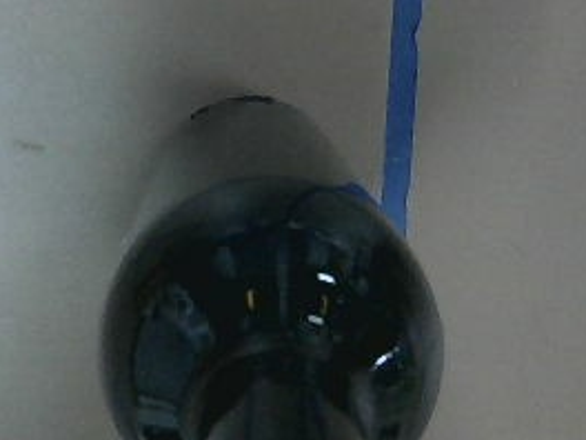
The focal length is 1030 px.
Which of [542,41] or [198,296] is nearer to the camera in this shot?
[198,296]

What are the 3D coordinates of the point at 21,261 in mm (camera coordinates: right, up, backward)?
(-98, -15, -366)

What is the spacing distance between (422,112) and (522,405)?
0.12m

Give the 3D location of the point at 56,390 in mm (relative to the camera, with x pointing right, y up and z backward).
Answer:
(-87, -62, -380)

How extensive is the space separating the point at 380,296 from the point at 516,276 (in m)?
0.19

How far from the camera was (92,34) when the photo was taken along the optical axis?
1.135 feet

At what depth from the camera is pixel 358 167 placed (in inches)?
14.40

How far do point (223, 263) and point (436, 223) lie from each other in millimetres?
182

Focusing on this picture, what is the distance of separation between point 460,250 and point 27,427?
0.17m

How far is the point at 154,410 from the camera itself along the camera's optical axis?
0.20 metres

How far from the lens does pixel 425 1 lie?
0.35m

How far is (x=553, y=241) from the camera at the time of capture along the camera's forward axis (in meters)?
0.38

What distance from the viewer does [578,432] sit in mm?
399

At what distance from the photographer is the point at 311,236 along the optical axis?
0.671 ft

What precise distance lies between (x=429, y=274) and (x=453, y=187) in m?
0.03

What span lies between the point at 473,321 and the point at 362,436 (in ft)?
0.70

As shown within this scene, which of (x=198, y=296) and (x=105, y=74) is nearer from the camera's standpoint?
(x=198, y=296)

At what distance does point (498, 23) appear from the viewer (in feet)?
1.17

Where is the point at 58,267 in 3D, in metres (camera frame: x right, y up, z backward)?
(-0.084, -0.017, -0.368)

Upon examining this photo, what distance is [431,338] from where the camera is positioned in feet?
0.72
